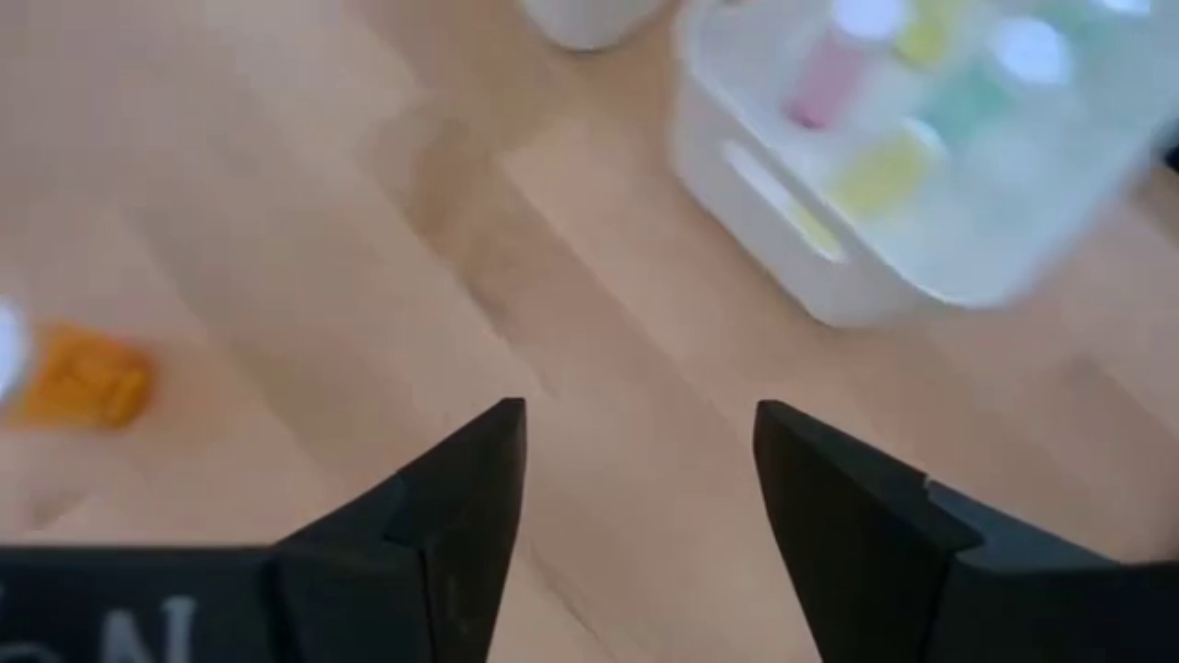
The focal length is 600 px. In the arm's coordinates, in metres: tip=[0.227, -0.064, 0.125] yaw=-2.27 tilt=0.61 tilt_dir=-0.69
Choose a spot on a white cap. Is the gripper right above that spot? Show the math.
White cap: pixel (1028, 46)
Going straight down, the gripper lands at: (619, 461)
Gap right in the image ≈ 0.150 m
Gap up in the image ≈ 0.147 m
Image right, in the arm's axes = (cos(yaw), sin(yaw)) = (cos(-2.27), sin(-2.27)) = (-0.644, -0.765)
Image up, in the arm's axes = (-sin(yaw), cos(yaw)) = (0.765, -0.644)
Move = gap right × image right + gap up × image up = 0.150 × (-0.644, -0.765) + 0.147 × (0.765, -0.644) = (0.016, -0.209) m
Goal = tip + move = (0.227, -0.064) + (0.016, -0.209) = (0.243, -0.273) m
Distance to move = √(0.016² + (-0.209)²) = 0.210 m
Lined up (within 0.02 m)? 0.210 ≥ 0.02, so no
